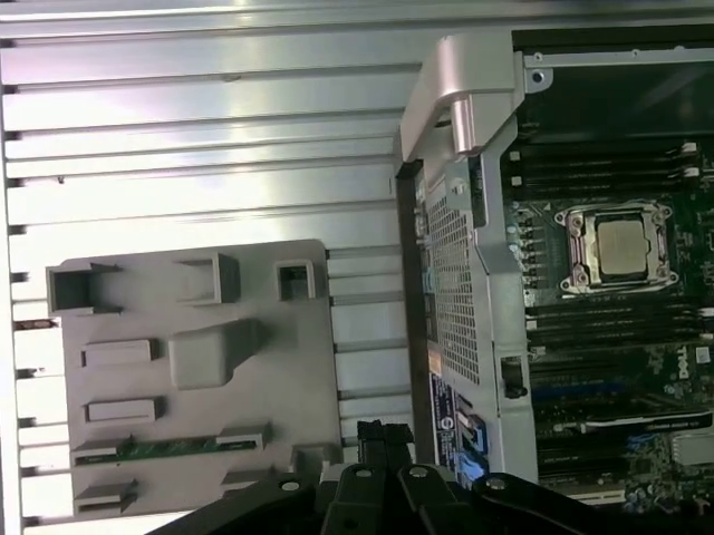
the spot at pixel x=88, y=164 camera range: 370 mm
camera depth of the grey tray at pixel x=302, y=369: 365 mm
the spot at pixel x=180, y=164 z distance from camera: 374 mm
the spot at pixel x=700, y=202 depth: 372 mm
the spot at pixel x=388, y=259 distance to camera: 378 mm
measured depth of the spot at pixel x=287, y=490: 107 mm
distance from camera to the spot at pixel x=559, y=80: 232 mm
